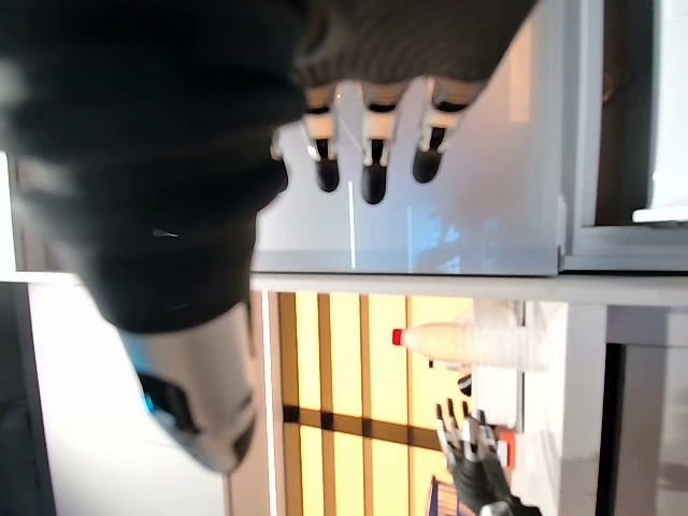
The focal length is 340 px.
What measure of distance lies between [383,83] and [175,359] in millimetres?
84

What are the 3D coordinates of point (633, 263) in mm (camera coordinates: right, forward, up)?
(340, 382, 11)

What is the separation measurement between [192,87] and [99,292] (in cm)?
4.3

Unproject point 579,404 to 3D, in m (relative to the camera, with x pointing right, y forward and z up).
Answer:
(0.274, 0.375, -0.144)

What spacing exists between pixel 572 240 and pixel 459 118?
13.25 inches

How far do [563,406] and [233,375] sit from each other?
17.05 inches

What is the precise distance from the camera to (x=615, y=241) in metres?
0.382

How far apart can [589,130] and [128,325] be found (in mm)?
479

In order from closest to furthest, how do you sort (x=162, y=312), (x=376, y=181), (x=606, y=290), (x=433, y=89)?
(x=162, y=312), (x=433, y=89), (x=376, y=181), (x=606, y=290)

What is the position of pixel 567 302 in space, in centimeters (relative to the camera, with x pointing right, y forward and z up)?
(26.6, 38.5, -3.3)

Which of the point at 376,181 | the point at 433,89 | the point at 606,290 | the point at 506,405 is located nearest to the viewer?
the point at 433,89

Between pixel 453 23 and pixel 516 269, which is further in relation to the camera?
pixel 516 269

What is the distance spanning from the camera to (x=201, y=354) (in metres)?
0.074

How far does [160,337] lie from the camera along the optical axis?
2.77 inches

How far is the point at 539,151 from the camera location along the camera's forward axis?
0.393 meters

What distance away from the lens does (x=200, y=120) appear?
0.171 ft

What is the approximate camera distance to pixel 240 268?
7.2 cm

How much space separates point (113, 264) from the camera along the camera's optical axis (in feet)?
0.202

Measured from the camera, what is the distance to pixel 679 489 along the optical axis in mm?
352

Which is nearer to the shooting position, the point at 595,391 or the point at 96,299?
the point at 96,299

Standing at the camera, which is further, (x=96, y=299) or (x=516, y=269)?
(x=516, y=269)

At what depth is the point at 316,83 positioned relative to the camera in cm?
8.6
